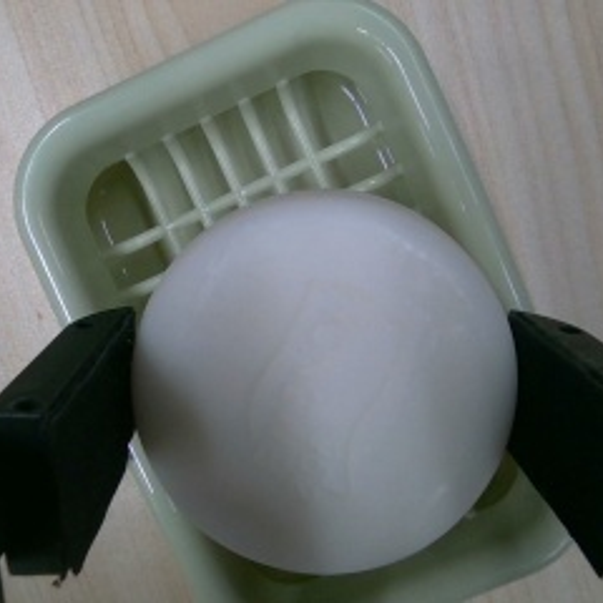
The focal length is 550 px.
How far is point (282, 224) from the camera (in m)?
0.071
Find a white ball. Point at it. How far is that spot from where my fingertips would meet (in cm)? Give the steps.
Where the fingertips would meet: at (306, 333), depth ≈ 11.2 cm
White ball: at (325, 353), depth ≈ 7.0 cm
Forward = object depth - fingertip depth = 7.0 - 11.2 = -4.2 cm
Right of the fingertips ≈ -0.1 cm
Down from the fingertips ≈ 0.0 cm
Total distance = √(forward² + right² + down²) = √((-4.2)² + (-0.1)² + 0.0²) = 4.2 cm
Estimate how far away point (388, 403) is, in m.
0.070
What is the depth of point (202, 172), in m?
0.119
